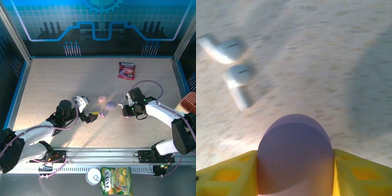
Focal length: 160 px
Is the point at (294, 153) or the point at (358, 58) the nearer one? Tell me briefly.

The point at (294, 153), it seems.

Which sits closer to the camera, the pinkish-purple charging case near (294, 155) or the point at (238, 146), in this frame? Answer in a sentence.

The nearer one is the pinkish-purple charging case near (294, 155).

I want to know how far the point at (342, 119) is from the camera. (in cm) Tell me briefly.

Around 11.0cm.

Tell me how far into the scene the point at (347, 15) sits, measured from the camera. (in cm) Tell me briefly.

About 10.0cm from the camera.

